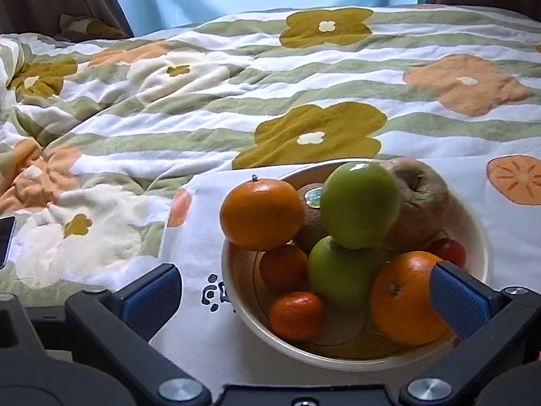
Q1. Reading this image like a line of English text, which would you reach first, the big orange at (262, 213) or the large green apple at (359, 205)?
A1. the big orange

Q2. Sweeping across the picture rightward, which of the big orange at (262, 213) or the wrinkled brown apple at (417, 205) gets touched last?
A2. the wrinkled brown apple

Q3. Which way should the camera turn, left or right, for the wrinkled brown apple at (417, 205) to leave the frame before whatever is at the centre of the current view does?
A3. left

